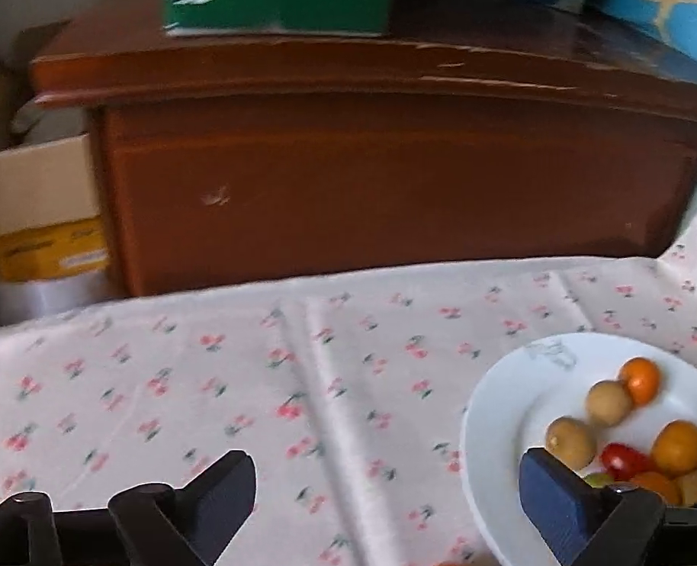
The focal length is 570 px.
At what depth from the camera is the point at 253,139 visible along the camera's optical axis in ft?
1.02

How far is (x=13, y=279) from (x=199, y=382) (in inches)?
11.12

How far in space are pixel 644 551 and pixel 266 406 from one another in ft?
0.81

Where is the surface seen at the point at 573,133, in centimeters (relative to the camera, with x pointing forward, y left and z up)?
(35.1, -14.8, 10.2)

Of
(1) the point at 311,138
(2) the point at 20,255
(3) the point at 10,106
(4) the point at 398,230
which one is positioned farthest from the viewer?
(3) the point at 10,106

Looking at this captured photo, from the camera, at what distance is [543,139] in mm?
350

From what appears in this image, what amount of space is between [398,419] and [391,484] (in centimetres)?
4.1

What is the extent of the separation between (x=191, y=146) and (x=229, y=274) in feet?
0.31

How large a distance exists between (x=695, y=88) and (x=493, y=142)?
0.521 ft

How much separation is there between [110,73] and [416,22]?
0.600ft

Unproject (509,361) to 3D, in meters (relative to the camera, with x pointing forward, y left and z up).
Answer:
(0.318, -0.093, -0.045)

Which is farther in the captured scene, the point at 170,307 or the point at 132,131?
the point at 170,307

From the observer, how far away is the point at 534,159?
359mm

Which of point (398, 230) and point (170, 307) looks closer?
point (170, 307)

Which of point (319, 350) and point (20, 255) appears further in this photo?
point (20, 255)

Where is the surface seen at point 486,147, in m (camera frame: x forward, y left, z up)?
(0.346, -0.086, 0.086)

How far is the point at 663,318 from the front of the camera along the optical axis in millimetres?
384

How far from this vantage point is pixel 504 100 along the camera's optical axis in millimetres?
324

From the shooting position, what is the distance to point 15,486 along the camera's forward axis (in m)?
0.24

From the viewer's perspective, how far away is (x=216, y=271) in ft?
1.18

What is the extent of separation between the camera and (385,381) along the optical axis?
31.7 centimetres

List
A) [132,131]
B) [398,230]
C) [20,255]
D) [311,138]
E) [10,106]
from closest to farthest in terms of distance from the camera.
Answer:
1. [132,131]
2. [311,138]
3. [398,230]
4. [20,255]
5. [10,106]

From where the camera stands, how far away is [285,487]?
262mm
